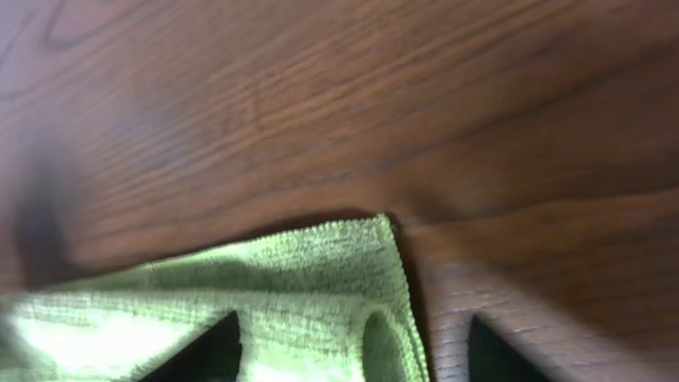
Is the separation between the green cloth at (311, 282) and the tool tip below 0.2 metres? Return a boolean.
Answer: true
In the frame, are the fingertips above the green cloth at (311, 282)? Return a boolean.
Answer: false
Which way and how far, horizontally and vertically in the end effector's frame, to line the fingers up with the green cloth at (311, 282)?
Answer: left: 0.017 metres; down: 0.030 metres
